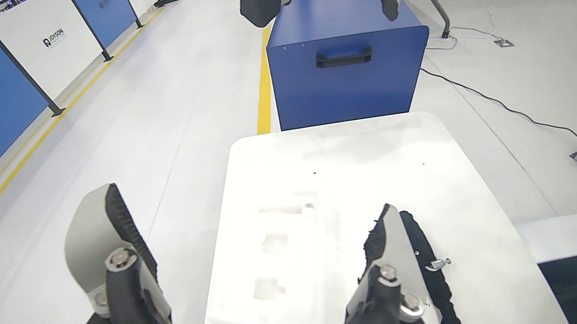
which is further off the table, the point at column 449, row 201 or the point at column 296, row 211 The point at column 296, row 211 is higher.
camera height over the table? The camera is at 470 millimetres.
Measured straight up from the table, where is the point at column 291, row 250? It's 30 millimetres up.
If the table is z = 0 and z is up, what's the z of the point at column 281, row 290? It's 31 millimetres up.
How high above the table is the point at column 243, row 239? It's 28 millimetres up.
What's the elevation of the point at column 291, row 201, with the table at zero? It's 31 millimetres up.
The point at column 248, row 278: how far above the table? Its height is 29 millimetres.
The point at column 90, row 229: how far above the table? It's 407 millimetres up.
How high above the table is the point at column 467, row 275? Its height is 0 millimetres.
